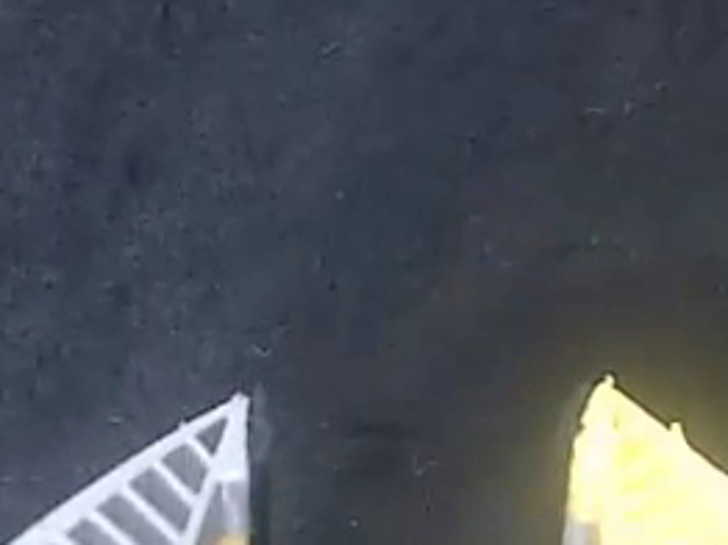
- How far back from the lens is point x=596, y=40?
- approximately 19.7 cm
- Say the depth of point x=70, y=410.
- approximately 19.8 cm
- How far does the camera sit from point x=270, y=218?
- approximately 19.7 cm
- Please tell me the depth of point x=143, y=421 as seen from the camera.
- approximately 19.8 cm
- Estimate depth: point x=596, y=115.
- approximately 19.8 cm
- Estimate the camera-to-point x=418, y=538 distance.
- approximately 20.0 cm
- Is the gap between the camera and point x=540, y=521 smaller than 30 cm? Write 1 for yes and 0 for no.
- 1
